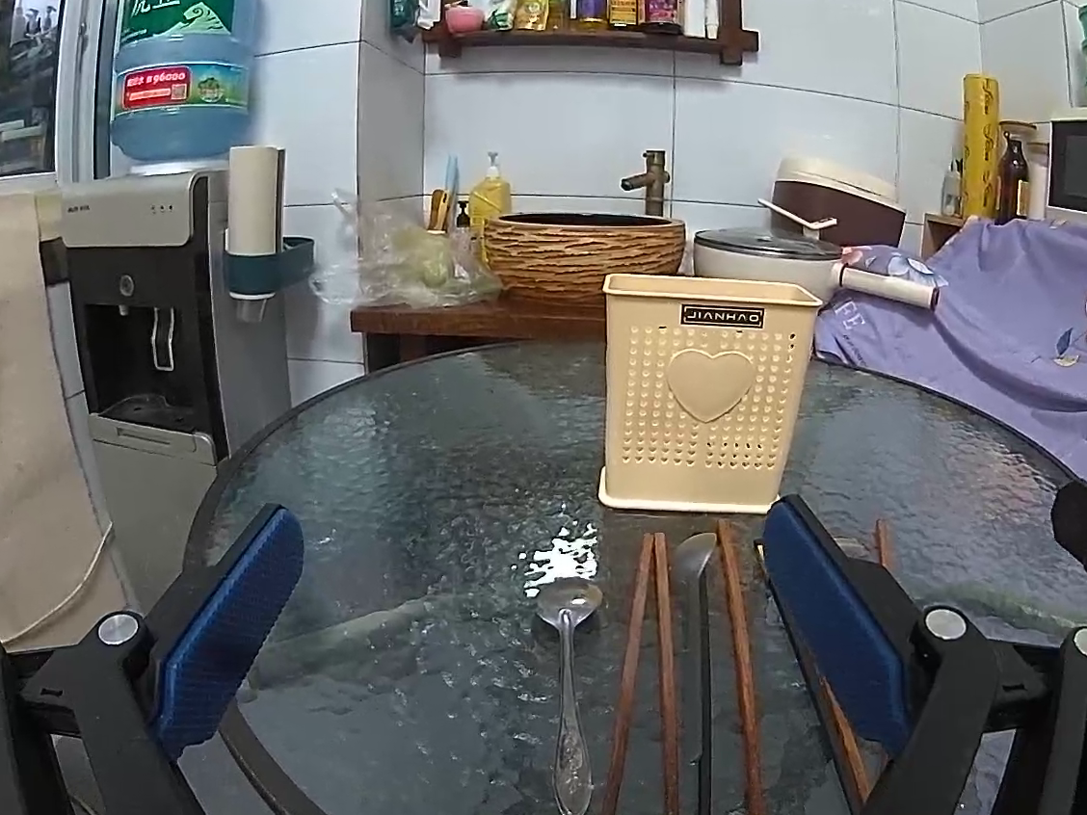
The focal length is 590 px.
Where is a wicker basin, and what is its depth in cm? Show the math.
Position in the image: (543, 255)
Endpoints: (485, 255), (681, 258)
Apparent span = √((681 - 485)² + (258 - 255)²) = 196 px
True span ≈ 35.4 cm
Distance from the camera = focal length × true span / apparent span = 590 × 35.4 / 196 = 106.6 cm
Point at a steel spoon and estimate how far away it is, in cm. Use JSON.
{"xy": [565, 603], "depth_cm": 30.2}
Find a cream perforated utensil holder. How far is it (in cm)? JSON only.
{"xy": [704, 359], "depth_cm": 36.9}
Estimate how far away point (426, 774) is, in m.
0.19
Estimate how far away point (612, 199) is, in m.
1.37
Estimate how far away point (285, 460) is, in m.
0.46
